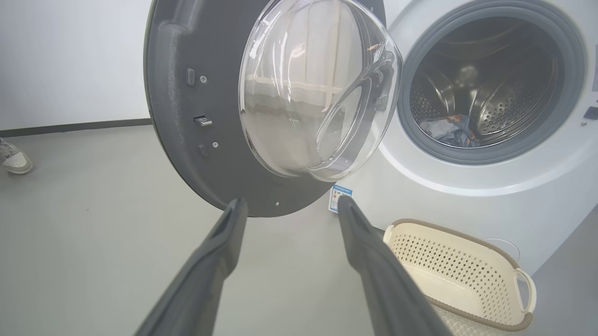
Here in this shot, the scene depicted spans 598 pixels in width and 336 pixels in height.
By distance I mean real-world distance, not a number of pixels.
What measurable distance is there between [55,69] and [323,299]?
1.88 meters

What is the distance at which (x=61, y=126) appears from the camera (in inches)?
55.82

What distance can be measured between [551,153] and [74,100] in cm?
216.9

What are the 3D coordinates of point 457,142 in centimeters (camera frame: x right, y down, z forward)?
(45.4, -6.5, 63.6)

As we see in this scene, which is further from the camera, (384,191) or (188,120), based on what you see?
(384,191)

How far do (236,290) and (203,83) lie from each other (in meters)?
0.50

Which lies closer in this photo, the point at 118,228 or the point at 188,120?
the point at 188,120

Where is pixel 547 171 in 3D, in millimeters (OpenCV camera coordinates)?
(516, 11, 443)

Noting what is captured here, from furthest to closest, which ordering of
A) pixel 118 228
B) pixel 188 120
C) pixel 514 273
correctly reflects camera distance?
pixel 118 228, pixel 514 273, pixel 188 120

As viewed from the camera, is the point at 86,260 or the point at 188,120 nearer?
the point at 188,120

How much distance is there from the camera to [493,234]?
53.8cm

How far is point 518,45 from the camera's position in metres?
0.56

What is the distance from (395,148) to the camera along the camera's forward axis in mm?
584

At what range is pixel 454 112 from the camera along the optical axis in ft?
2.36

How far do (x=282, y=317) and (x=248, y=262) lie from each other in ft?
0.57

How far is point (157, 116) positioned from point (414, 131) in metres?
0.54

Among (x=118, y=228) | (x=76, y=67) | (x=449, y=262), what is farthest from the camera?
(x=76, y=67)

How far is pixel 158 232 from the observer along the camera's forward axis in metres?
0.69

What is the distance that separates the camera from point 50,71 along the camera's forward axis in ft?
4.13

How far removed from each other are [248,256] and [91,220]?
55.8cm

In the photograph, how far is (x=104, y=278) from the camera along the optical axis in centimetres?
55.4

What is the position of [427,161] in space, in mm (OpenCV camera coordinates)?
(324, -10, 560)

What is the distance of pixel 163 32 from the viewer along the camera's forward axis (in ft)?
0.66
